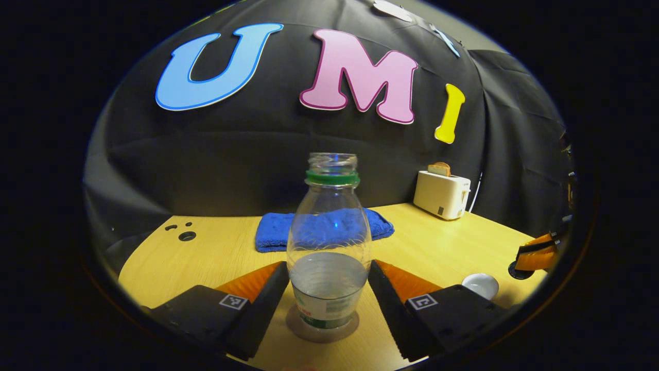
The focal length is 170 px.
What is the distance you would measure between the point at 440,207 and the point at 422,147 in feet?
0.78

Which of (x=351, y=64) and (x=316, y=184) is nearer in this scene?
(x=316, y=184)

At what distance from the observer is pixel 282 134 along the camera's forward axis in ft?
1.14

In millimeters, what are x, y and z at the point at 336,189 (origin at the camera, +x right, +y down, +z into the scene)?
(5, 1, 105)

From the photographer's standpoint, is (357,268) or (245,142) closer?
(357,268)

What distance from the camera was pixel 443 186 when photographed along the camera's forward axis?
1.402 feet

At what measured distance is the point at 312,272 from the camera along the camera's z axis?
0.347 feet

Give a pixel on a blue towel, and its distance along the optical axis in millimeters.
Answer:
[318,229], 104 millimeters

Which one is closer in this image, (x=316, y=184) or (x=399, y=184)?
(x=316, y=184)

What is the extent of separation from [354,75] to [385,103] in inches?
4.89

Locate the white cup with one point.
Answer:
[480, 284]

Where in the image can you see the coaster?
(323, 334)

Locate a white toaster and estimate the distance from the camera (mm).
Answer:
(441, 195), 433 mm

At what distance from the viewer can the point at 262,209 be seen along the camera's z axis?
1.378 feet

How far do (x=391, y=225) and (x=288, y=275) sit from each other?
31.6cm

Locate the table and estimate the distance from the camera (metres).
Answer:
(222, 252), 0.267 metres

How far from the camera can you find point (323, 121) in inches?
14.32

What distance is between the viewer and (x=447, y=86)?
0.38m

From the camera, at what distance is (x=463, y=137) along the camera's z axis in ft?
1.67

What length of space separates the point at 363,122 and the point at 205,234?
0.53 metres

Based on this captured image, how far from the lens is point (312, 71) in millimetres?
295

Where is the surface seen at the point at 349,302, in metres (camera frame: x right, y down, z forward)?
(0.018, 0.114, 0.112)
